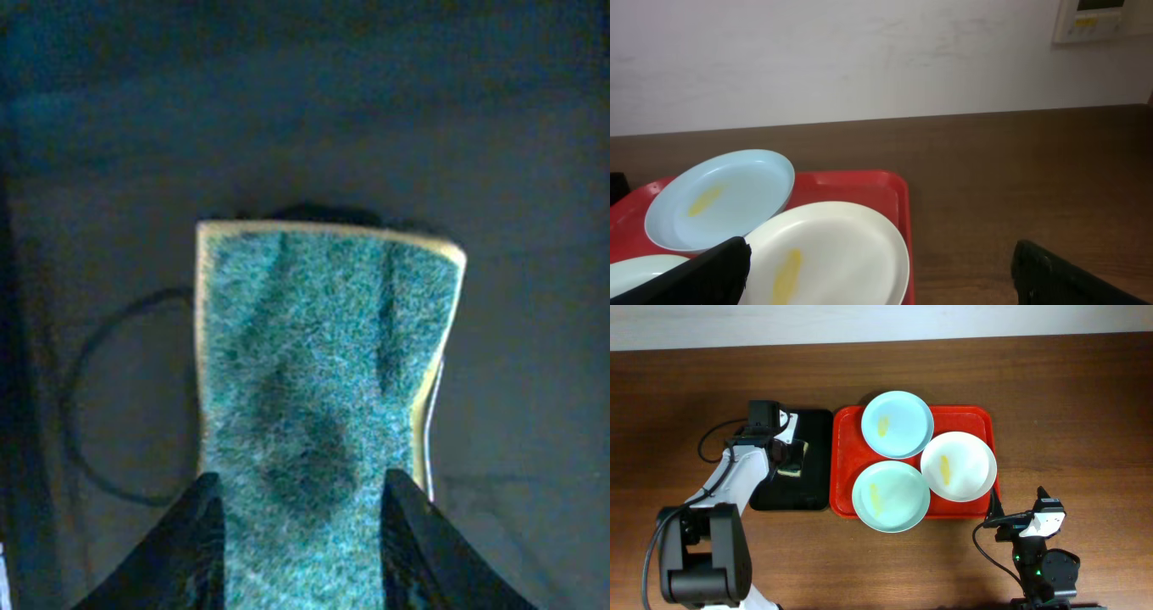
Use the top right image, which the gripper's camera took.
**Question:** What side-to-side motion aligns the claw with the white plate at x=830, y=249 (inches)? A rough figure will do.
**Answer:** 2 left

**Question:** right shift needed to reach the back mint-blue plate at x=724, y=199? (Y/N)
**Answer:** N

